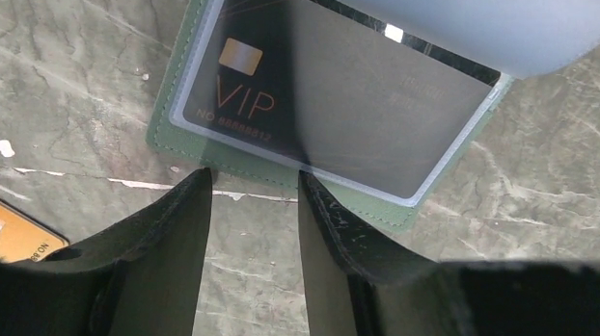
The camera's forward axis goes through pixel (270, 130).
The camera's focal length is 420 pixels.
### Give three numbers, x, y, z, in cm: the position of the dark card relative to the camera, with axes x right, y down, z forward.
(2.6, -0.9, 13.2)

